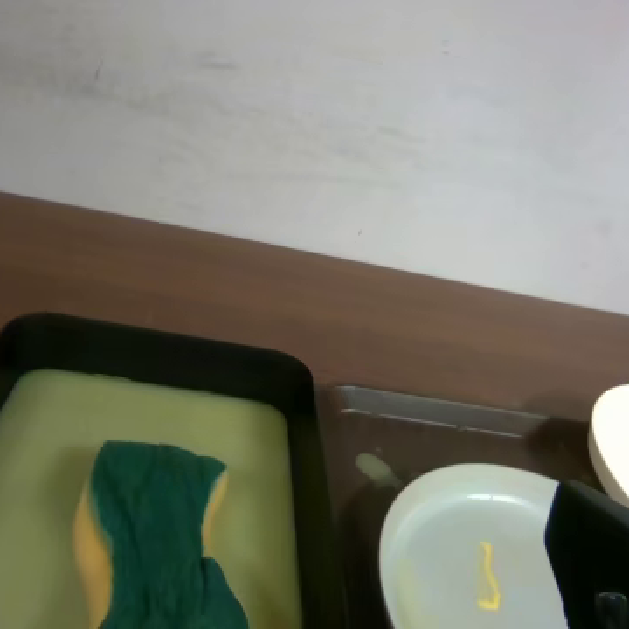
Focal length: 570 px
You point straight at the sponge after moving 46mm left and 126mm down.
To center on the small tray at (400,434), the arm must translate right.
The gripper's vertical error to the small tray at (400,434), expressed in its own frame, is 174mm down.
